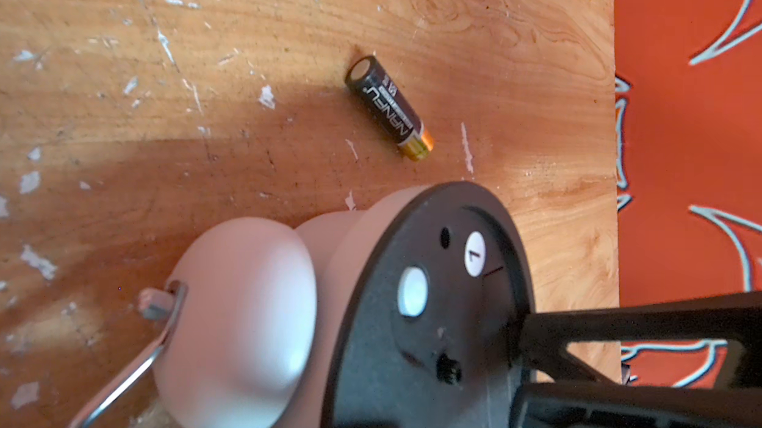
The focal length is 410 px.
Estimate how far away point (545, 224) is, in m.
0.311
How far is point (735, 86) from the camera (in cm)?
46.6
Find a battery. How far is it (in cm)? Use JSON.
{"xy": [368, 79], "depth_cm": 15.0}
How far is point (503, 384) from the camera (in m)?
0.143
